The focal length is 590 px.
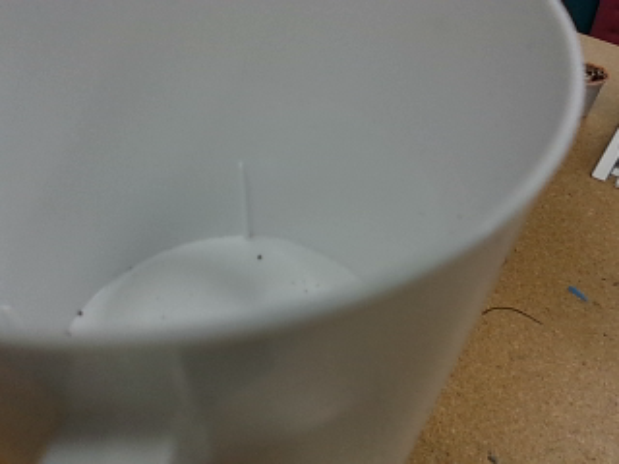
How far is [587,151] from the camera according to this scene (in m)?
0.578

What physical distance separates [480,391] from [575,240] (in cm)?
17.8

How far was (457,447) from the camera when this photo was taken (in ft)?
1.114

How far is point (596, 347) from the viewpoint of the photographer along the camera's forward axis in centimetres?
39.9

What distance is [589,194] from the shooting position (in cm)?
52.6

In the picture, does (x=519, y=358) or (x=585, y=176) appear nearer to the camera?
(x=519, y=358)

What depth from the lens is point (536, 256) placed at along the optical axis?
46.3cm

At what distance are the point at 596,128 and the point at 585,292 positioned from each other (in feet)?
0.812

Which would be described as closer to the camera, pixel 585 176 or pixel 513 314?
pixel 513 314

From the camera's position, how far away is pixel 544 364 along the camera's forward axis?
1.265 feet

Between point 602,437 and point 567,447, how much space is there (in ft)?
0.078

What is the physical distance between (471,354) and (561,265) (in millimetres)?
122

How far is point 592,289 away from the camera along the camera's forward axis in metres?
0.439

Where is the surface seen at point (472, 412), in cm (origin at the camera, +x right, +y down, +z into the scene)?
(9.2, 10.9, 35.7)

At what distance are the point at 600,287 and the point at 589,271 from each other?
16 millimetres

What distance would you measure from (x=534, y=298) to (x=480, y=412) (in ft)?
0.362

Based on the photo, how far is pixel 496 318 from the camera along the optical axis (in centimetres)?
41.4

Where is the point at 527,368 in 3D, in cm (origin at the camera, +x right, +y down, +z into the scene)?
(13.4, 8.8, 38.3)

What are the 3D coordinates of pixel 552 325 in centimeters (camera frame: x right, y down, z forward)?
(16.0, 6.5, 41.0)

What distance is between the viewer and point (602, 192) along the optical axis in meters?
0.529
